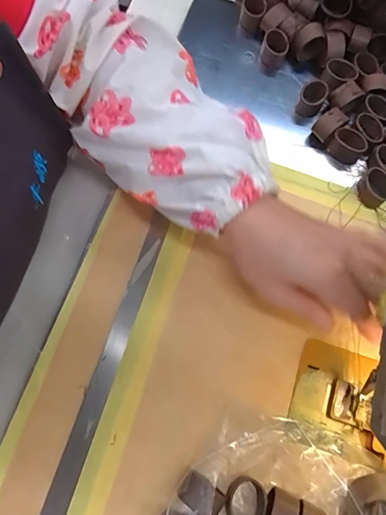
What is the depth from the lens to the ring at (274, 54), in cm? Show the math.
Opposite edges: (279, 29), (266, 74)
Actual size parallel to the image plane: about 4.7 cm
Apparent size = sqrt((279 - 266)^2 + (74 - 29)^2) = 47 px
Focal length: about 380 px
Distance from the camera = focal length * actual size / apparent size = 380 * 4.7 / 47 = 38.0 cm
